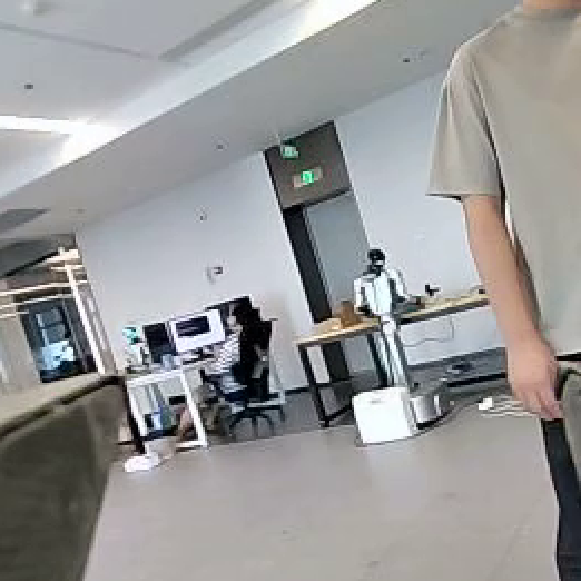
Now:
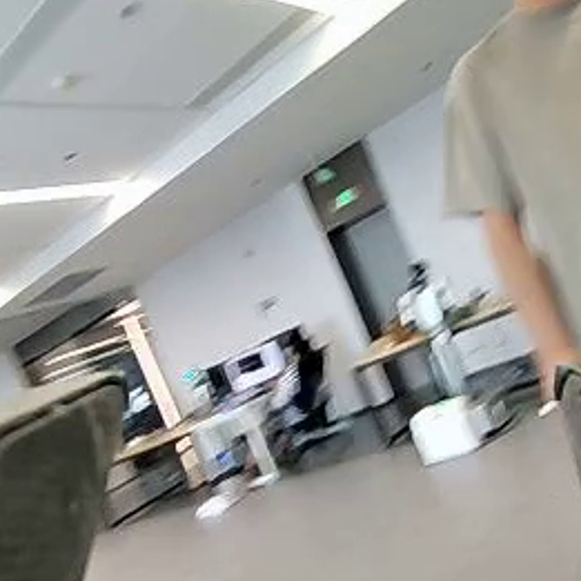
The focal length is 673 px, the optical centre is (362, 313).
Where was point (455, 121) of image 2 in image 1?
[449, 104]
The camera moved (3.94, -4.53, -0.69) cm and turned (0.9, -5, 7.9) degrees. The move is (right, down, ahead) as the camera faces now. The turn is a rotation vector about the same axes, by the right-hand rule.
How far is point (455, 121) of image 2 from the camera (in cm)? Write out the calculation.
Match in image 1: (449, 104)
Lens distortion: small
Corrected for the turn = (449, 104) rotated by (-0.9, 5, -7.9) degrees = (479, 99)
Disparity in x = 479 - 455 = 24 px
Pixels from centre = 479 - 362 = 117 px
Depth = (focal length × move right - pixels from centre × move ahead) / disparity = (673 × 3.94 - 117 × (-0.69)) / 24 = (2651.62 - (-80.73)) / 24 = 2732.35 / 24 = 113.8 cm
